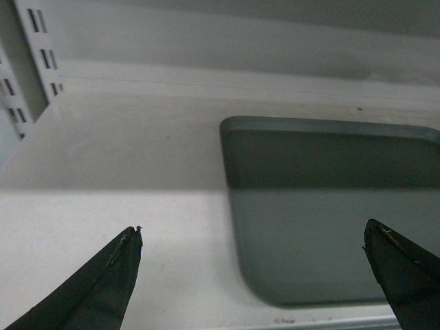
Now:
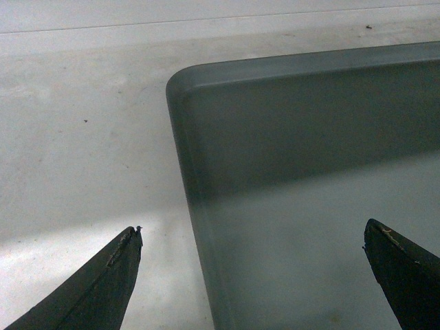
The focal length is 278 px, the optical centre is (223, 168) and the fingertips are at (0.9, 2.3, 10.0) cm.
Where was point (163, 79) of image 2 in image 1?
[216, 121]
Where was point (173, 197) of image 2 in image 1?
[217, 186]
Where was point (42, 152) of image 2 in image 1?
[143, 149]
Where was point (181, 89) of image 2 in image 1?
[228, 128]
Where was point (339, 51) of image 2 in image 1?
[336, 121]
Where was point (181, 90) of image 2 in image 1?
[227, 128]
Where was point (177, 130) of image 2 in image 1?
[224, 149]
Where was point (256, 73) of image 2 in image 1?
[276, 126]
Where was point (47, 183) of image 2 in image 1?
[146, 166]
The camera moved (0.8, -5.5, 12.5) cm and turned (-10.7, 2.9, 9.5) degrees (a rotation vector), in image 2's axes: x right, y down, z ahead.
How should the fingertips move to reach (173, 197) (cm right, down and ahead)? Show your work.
In image 1: (217, 186)
Lens distortion: small
Without the rotation = (217, 186) rotated by (10.7, -2.9, -9.5) degrees = (202, 136)
Parallax in y = 136 - 197 = -61 px
Pixels from centre = 136 - 168 = -32 px
Depth = (focal length · move down - pixels from centre · move ahead) / parallax = (278 · (-5.5) - (-32) · 12.5) / (-61) = (-1529 - (-400)) / (-61) = -1129 / (-61) = 18.5 cm
Right of the camera = (x - centre x) · depth / focal length = (173 - 223) · 18.5 / 278 = -3.3 cm
Down from the camera = (y - centre y) · depth / focal length = (197 - 168) · 18.5 / 278 = 1.9 cm
From the fingertips = (right, down, depth) - fingertips = (-3.3, 1.9, 18.5) - (0.9, 2.3, 10.0) = (-4.2, -0.4, 8.5) cm
Is that point where the fingertips would close? no
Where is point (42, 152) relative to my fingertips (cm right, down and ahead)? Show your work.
In image 1: (143, 149)
Lens distortion: small
Without the rotation = (143, 149) rotated by (10.7, -2.9, -9.5) degrees = (119, 111)
Parallax in x = 119 - 42 = 77 px
Pixels from centre = 119 - 223 = -104 px
Depth = (focal length · move right - pixels from centre · move ahead) / parallax = (278 · 0.8 - (-104) · 12.5) / 77 = (222.4 - (-1300)) / 77 = 1522.4 / 77 = 19.8 cm
Right of the camera = (x - centre x) · depth / focal length = (42 - 223) · 19.8 / 278 = -12.9 cm
Down from the camera = (y - centre y) · depth / focal length = (152 - 168) · 19.8 / 278 = -1.1 cm
From the fingertips = (right, down, depth) - fingertips = (-12.9, -1.1, 19.8) - (0.9, 2.3, 10.0) = (-13.8, -3.4, 9.8) cm
Is that point where the fingertips would close? no
